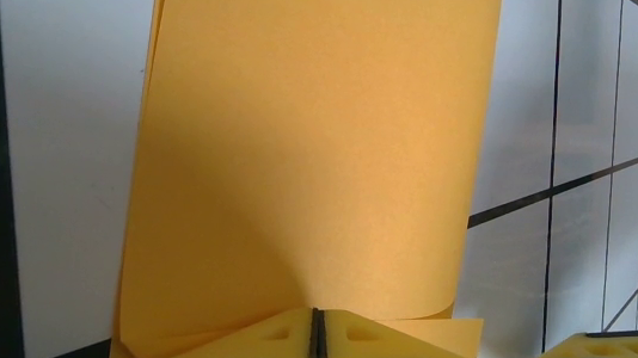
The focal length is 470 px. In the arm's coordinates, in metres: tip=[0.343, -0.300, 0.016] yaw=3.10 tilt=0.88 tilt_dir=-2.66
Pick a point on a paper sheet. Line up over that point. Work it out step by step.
Paper sheet: at (329, 0)
Spot straight below the gripper: (298, 322)
Gap right in the picture ≈ 0.007 m
Gap up in the picture ≈ 0.065 m
Picture right, in the arm's axes = (cos(yaw), sin(yaw)) = (cos(3.10), sin(3.10)) = (-0.999, 0.042)
Picture up, in the arm's axes = (-sin(yaw), cos(yaw)) = (-0.042, -0.999)
Move = gap right × picture right + gap up × picture up = 0.007 × (-0.999, 0.042) + 0.065 × (-0.042, -0.999) = (-0.010, -0.065) m
Target = tip + move = (0.343, -0.300) + (-0.010, -0.065) = (0.333, -0.365) m
Distance to move = √((-0.010)² + (-0.065)²) = 0.066 m
Already lined up (within 0.02 m)? 0.066 ≥ 0.02, so no
